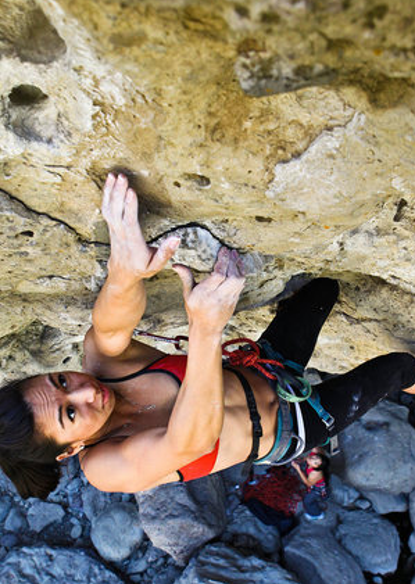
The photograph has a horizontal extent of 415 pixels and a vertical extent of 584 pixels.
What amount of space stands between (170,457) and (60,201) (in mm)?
1050

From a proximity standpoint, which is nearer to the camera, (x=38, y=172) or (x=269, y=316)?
(x=38, y=172)

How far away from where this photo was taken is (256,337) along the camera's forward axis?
3.79 meters

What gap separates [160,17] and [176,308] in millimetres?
2078

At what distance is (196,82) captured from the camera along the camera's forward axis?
137 cm

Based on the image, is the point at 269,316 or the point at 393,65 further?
the point at 269,316

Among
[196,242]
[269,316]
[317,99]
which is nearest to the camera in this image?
[317,99]

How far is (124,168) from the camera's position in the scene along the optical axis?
5.73 ft

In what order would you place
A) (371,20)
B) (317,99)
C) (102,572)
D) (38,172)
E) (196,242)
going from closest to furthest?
1. (371,20)
2. (317,99)
3. (38,172)
4. (196,242)
5. (102,572)

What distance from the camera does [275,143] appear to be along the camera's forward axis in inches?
63.1

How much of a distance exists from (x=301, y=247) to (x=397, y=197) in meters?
0.45

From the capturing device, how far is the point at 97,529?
4.79m

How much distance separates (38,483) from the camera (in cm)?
242

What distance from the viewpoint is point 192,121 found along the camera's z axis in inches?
59.8

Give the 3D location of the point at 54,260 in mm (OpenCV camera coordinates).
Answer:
(-678, -141, 2336)

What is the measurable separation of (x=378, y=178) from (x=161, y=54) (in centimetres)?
78

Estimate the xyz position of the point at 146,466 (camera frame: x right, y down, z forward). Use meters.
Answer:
(-0.24, 0.69, 2.05)

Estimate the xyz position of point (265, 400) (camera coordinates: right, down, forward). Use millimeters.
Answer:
(300, 556, 2652)

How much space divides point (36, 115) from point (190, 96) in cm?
50

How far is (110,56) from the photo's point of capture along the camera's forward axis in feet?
4.09

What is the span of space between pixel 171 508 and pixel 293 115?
3.76m

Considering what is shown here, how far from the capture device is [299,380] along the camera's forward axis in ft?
8.66

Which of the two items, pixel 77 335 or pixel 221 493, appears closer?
pixel 77 335
